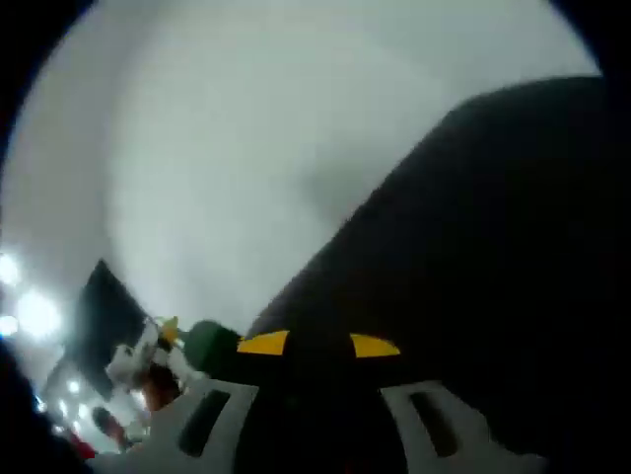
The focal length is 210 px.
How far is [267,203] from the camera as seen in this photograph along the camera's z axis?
0.720 meters

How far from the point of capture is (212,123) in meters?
0.602

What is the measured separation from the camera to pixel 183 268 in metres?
1.081

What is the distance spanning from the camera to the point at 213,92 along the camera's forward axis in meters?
0.536

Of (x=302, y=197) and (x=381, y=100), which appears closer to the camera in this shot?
(x=381, y=100)

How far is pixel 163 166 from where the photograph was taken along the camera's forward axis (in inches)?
29.40

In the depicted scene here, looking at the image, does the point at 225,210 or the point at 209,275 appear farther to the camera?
the point at 209,275

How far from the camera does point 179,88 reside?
1.763 ft

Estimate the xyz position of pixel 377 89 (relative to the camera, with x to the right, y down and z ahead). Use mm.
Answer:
(163, -405, 444)

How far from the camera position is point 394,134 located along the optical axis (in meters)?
0.502

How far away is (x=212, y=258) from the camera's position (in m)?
0.953

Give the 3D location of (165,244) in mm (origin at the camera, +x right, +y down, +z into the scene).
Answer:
(-925, 35, 1025)

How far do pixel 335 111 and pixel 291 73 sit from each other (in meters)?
0.184

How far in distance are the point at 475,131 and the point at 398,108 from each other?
0.337 m

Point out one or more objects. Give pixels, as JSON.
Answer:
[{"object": "dark counter", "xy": [493, 247]}]

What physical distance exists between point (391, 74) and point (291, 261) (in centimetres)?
74.7

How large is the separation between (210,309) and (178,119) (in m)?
1.170

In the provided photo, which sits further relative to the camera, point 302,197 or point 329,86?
point 302,197
